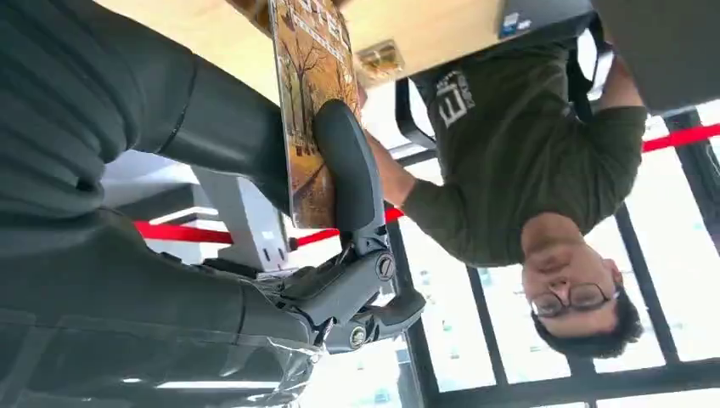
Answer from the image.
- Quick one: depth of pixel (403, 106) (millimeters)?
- 1082 mm.
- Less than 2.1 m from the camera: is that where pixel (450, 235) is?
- Yes.
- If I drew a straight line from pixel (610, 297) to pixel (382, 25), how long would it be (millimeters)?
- 617 mm.
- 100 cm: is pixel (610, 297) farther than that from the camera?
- No.
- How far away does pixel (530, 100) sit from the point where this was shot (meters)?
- 0.888 m.
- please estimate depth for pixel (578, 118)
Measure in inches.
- 36.4 in.
